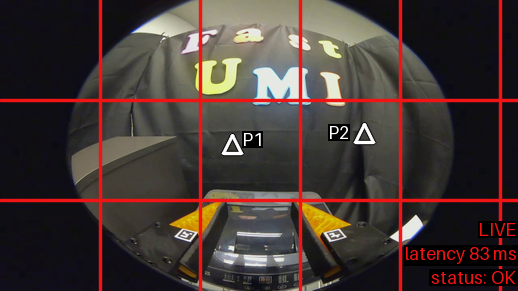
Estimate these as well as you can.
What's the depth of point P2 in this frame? 0.670 m
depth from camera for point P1 0.792 m
